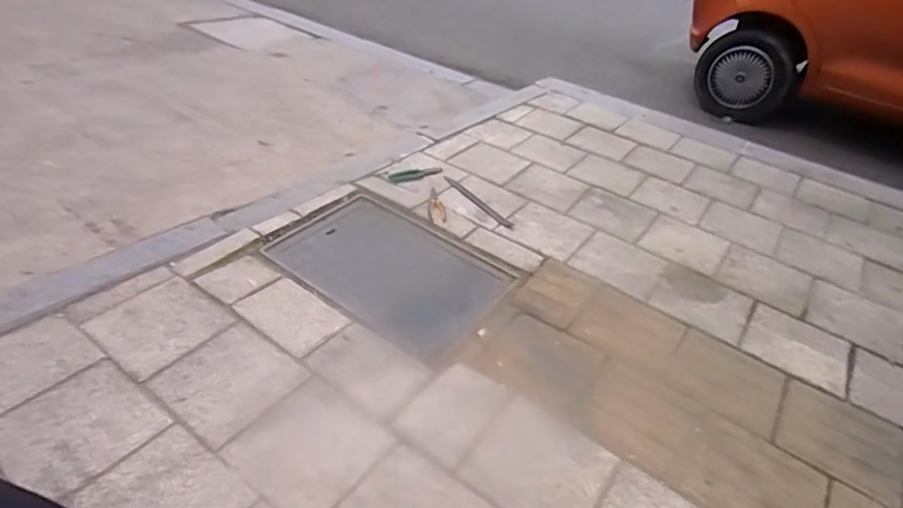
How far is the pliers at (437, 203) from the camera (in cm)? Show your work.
Opposite edges: (431, 187), (433, 221)
Physical span parallel to the image plane ≈ 10.8 cm
Span in pixels = sqrt((433 - 431)^2 + (221 - 187)^2) = 34 px
Focal length ≈ 540 px
Distance from the camera = focal length * physical span / span in pixels = 540 * 10.8 / 34 = 171.5 cm
